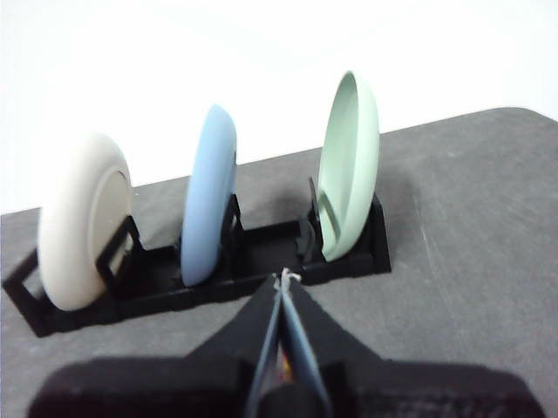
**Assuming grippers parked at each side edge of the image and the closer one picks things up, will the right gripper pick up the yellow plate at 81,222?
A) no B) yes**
A

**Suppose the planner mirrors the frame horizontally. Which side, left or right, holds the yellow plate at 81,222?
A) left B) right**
B

